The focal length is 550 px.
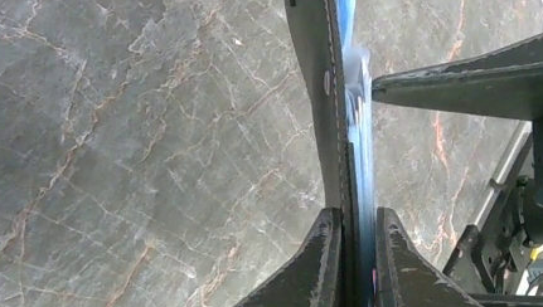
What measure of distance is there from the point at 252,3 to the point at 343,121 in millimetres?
188

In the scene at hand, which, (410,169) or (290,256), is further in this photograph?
(410,169)

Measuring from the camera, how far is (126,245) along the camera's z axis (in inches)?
9.44

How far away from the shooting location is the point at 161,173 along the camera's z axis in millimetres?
254

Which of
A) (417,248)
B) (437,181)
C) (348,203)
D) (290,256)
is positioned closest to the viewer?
(348,203)

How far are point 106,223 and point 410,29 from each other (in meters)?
0.27

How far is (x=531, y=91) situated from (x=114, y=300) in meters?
0.18

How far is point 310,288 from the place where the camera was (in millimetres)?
90

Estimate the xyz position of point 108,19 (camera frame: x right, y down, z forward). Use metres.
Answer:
(-0.068, -0.057, 0.247)

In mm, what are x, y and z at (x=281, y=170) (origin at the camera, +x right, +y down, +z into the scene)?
(7, 9, 302)

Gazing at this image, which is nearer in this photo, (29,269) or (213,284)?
(29,269)

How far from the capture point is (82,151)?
0.23m

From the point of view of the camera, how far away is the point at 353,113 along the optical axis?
134 millimetres

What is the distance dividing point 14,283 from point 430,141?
293 mm

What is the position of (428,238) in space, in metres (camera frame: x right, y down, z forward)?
(0.116, 0.063, 0.388)

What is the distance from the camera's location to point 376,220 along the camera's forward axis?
0.13 m

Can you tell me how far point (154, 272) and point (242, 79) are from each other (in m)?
0.11

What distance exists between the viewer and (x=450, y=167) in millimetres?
421

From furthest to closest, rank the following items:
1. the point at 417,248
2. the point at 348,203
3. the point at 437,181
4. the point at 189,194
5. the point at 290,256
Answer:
1. the point at 437,181
2. the point at 417,248
3. the point at 290,256
4. the point at 189,194
5. the point at 348,203

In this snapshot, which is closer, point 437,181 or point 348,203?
point 348,203

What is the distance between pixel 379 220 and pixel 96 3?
0.564 feet

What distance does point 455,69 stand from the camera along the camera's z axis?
6.98 inches

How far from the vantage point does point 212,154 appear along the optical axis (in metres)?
0.27
